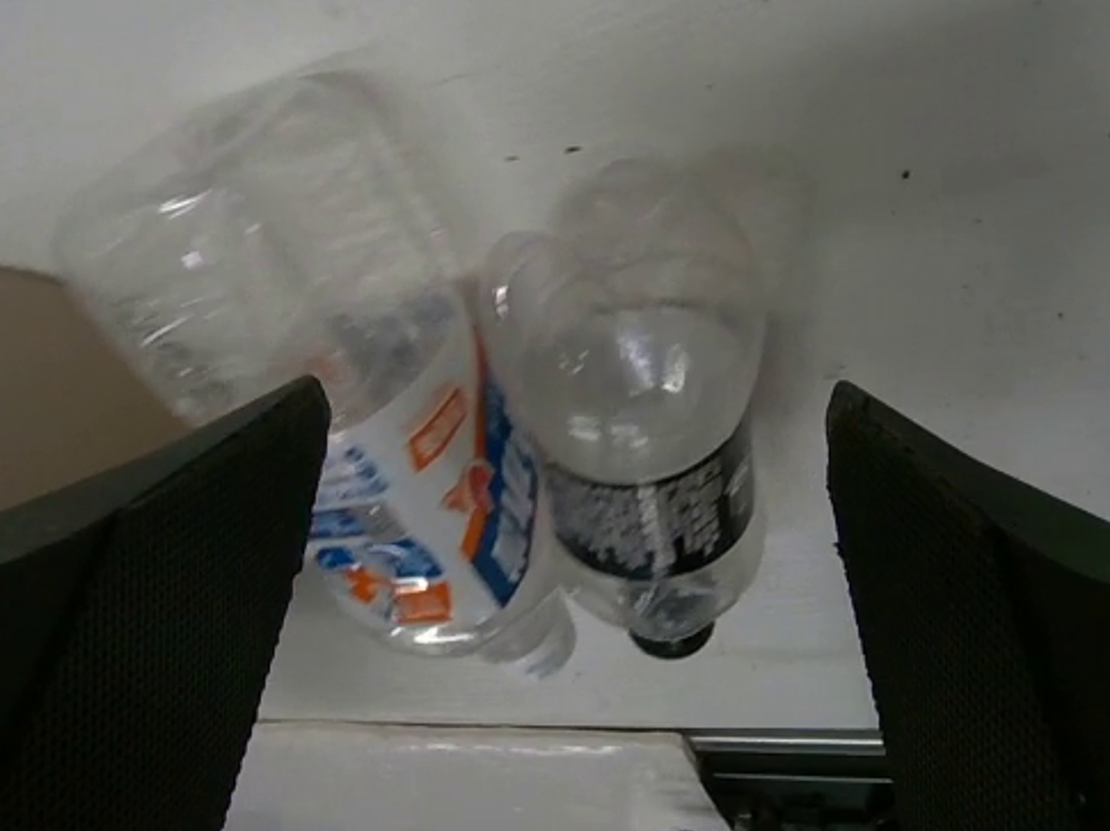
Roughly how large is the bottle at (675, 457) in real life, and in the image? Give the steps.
Actual span ≈ 11.8 cm
Endpoints: (577, 185), (729, 605)
Span in the image = √((729 − 577)² + (605 − 185)²) = 447 px
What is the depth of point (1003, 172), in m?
0.199
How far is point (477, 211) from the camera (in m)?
0.239
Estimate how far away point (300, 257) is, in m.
0.233
